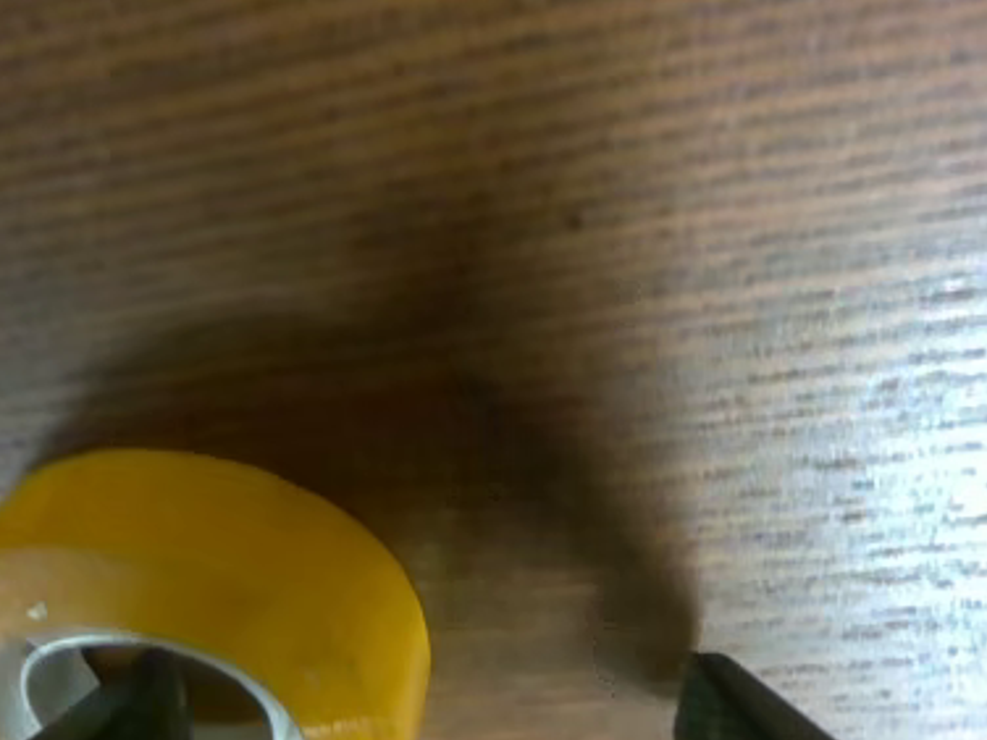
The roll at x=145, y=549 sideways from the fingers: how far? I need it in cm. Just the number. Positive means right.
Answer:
-2.7
